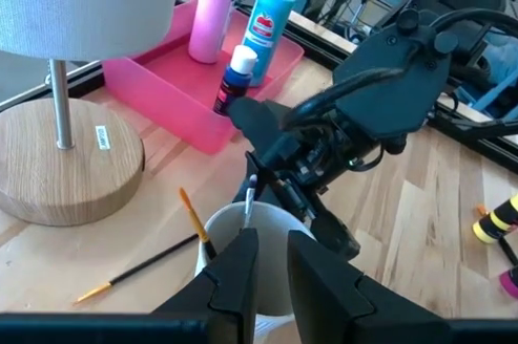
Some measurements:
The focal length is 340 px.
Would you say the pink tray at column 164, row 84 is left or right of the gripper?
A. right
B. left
B

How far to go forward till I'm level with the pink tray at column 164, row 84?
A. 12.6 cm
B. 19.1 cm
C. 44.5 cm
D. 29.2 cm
D

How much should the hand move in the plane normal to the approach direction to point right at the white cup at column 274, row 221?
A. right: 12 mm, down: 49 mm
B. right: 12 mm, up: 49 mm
A

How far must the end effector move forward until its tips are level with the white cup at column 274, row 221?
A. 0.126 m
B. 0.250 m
A

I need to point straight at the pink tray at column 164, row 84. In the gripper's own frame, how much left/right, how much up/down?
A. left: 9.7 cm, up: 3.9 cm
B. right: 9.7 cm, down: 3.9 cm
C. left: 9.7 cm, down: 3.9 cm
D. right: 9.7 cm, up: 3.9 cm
A

